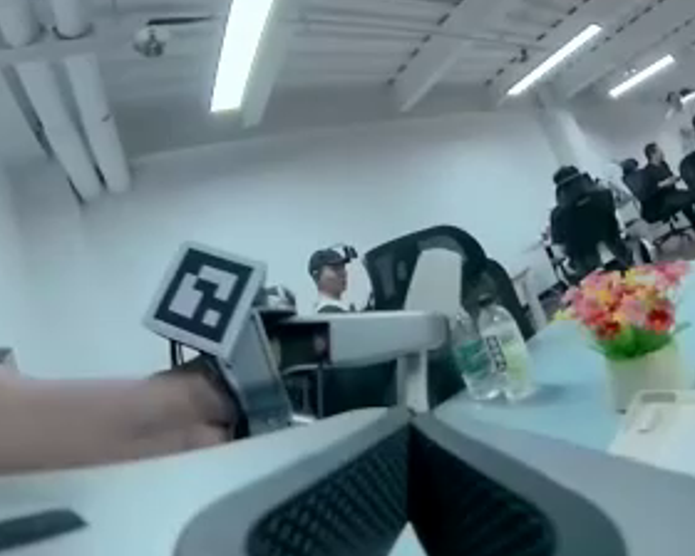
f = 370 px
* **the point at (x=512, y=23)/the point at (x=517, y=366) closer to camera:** The point at (x=517, y=366)
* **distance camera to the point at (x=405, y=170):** 11 ft
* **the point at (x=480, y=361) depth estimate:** 2 ft
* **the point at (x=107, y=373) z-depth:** 8 ft
